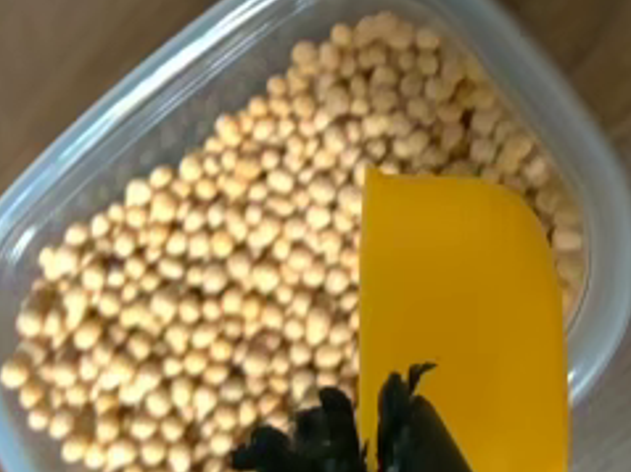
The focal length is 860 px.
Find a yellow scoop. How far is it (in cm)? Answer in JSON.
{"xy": [460, 275], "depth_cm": 12.2}
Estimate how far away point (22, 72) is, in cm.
30.7
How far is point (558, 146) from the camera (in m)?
0.174
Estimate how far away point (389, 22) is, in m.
0.206
